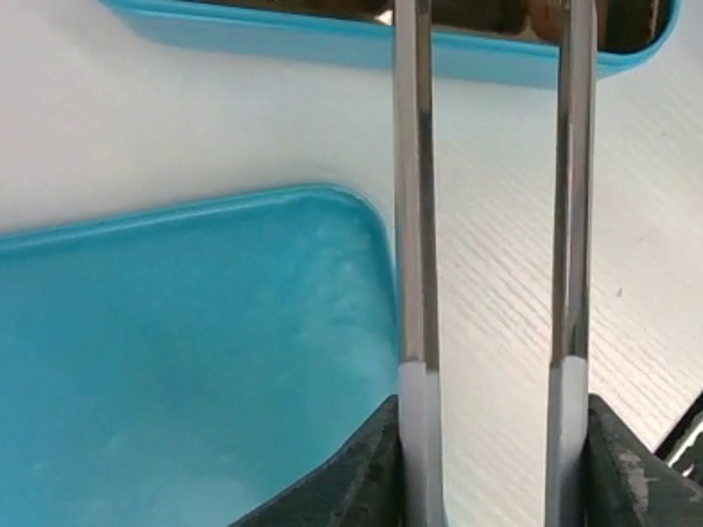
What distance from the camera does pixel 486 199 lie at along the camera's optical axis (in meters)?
0.294

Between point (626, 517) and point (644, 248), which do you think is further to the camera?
point (644, 248)

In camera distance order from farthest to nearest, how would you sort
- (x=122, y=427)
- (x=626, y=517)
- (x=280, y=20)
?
(x=122, y=427), (x=280, y=20), (x=626, y=517)

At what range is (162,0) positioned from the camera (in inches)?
9.76

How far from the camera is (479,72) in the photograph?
0.913 feet

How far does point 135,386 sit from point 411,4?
0.655ft

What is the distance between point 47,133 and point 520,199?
0.168m

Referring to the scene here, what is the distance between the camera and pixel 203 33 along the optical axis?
275 millimetres

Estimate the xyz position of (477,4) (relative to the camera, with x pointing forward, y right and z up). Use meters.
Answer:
(0.272, 0.045, 0.090)

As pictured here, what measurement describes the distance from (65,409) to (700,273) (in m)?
0.239

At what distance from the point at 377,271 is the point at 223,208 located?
0.058 metres

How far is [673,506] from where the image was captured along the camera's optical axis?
8.4 centimetres

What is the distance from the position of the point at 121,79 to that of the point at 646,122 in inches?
7.69

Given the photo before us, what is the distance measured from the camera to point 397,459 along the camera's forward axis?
0.111m

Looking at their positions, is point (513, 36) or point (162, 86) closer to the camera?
point (513, 36)

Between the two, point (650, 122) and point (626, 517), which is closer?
point (626, 517)

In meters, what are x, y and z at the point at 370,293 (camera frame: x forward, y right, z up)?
(0.289, 0.008, -0.011)

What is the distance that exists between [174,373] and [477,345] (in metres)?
0.108

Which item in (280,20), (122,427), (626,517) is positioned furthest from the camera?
(122,427)

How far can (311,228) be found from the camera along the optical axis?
11.45 inches

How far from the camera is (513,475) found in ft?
0.935

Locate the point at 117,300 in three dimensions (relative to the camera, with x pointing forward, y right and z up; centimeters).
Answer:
(28.8, -7.9, -1.3)

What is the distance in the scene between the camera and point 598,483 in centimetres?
9.8
